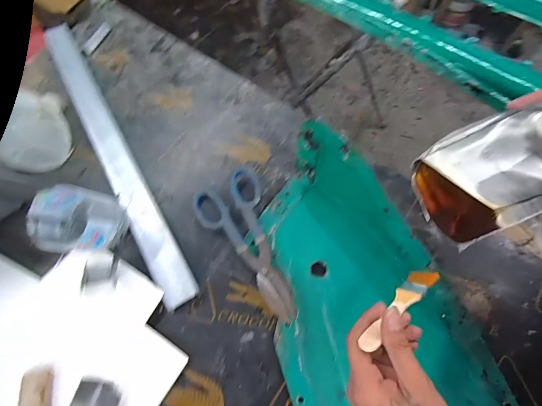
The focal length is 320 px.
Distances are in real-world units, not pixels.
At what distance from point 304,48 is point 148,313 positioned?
1.833m

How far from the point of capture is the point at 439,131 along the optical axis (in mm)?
1459

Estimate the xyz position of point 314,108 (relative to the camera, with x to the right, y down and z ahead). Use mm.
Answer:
(227, -493, 1670)

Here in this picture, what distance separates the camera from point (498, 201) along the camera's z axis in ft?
1.370

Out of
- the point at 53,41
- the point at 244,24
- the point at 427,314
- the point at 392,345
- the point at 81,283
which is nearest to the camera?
the point at 392,345

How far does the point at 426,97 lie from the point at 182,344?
1714 mm

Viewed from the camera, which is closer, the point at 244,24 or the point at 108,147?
the point at 108,147

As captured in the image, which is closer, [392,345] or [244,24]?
[392,345]

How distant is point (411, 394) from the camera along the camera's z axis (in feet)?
0.858

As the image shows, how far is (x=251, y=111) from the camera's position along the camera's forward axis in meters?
0.617

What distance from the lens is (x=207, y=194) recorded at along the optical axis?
1.752 feet

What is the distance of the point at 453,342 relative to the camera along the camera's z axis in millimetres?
421

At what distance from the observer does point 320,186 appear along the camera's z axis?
0.520 meters

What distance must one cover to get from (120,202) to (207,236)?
0.158 metres

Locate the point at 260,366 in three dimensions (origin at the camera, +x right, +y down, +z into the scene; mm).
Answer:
(-14, 223, 436)

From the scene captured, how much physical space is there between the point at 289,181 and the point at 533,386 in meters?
0.422

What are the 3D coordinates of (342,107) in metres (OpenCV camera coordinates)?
(0.382, -0.512, 1.713)

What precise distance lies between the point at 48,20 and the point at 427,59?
7.675 ft

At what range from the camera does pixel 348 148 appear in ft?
1.248

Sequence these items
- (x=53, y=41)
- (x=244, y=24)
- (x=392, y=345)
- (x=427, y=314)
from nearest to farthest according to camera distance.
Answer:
1. (x=392, y=345)
2. (x=427, y=314)
3. (x=53, y=41)
4. (x=244, y=24)

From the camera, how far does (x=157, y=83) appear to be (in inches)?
26.09

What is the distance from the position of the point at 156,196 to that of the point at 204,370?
282 millimetres

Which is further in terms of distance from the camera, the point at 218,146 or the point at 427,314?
the point at 218,146
